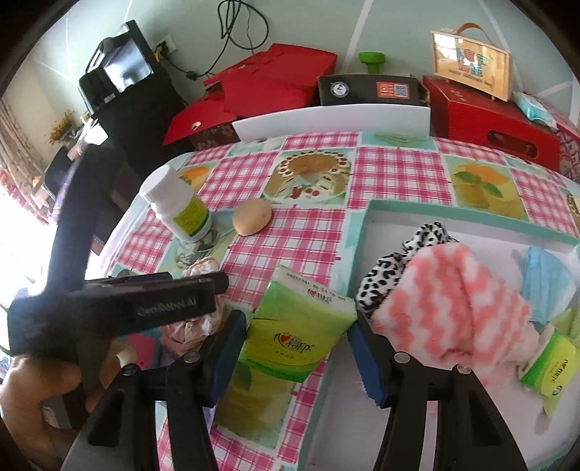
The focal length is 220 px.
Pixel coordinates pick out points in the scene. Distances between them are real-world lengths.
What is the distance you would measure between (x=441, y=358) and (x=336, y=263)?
0.415 feet

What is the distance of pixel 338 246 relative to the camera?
0.21 meters

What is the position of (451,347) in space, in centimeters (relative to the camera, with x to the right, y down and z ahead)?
(8.8, 5.1, 9.4)

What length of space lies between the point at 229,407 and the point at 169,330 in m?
0.10

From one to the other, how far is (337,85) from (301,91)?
68 mm

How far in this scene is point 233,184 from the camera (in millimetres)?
326

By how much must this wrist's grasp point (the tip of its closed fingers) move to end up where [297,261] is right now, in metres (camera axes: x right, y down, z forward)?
(0.002, -0.030, 0.087)

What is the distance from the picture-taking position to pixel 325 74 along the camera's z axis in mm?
354

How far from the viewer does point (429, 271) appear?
0.11 metres

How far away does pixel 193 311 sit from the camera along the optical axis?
11.2 cm

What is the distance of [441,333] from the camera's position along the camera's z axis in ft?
0.32

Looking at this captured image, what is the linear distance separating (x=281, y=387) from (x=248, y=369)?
0.03m

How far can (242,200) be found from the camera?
29.7 centimetres

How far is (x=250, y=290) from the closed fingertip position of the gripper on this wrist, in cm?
9.5

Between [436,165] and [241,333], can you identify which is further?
[436,165]

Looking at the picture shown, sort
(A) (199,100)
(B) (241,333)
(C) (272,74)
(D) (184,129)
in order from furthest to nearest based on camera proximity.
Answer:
(A) (199,100), (D) (184,129), (C) (272,74), (B) (241,333)

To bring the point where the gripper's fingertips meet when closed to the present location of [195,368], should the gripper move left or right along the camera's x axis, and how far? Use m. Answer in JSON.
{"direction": "left", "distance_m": 0.038}

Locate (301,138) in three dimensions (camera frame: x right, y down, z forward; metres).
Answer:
(0.012, -0.196, 0.338)

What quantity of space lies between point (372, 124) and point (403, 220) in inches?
9.64

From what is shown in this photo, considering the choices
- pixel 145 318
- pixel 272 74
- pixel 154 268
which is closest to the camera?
pixel 145 318

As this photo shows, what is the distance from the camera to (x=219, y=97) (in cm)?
48.0

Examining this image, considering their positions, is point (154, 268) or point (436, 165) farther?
point (154, 268)

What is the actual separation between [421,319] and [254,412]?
0.14 m

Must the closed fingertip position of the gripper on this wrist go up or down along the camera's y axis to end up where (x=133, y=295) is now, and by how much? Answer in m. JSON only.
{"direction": "up", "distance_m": 0.018}

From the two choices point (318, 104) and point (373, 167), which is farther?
point (318, 104)

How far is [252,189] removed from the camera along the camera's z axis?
30.3 centimetres

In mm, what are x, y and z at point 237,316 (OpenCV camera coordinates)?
(-29, 32, 109)
